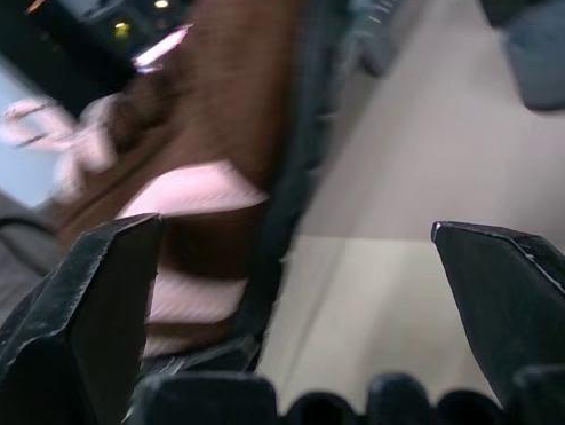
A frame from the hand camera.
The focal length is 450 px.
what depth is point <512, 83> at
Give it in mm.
About 385 millimetres from the camera.
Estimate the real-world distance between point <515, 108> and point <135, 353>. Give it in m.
About 0.376 metres.
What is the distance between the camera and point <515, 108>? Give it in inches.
Somewhere near 14.5 inches.
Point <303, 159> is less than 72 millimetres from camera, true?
No
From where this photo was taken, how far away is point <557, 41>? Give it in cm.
The camera is 32.5 centimetres from point <557, 41>.
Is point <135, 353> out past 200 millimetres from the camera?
No
